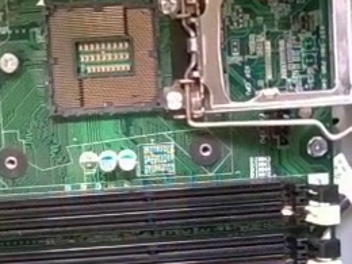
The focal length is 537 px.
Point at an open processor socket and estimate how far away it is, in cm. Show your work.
Location: (105, 57)
Endpoints: (100, 3), (106, 112)
Span in the image = √((106 - 100)² + (112 - 3)²) = 109 px
Actual span ≈ 4.1 cm
Depth = focal length × actual span / span in the image = 537 × 4.1 / 109 = 20.2 cm
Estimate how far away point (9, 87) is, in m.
0.204
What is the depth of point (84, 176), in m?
0.207
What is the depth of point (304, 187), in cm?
19.9
